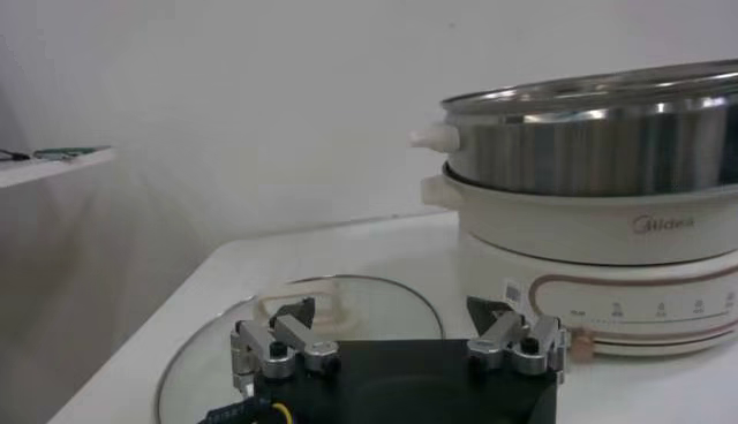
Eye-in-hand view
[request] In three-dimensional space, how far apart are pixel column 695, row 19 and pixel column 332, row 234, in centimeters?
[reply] 70.6 centimeters
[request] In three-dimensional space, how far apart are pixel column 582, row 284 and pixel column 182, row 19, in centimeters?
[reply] 69.5 centimeters
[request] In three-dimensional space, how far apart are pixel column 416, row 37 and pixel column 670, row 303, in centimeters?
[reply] 52.3 centimeters
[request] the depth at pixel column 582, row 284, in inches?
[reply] 11.9 inches
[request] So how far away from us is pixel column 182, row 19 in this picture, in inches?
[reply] 24.5 inches
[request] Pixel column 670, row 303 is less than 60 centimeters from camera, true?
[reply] yes
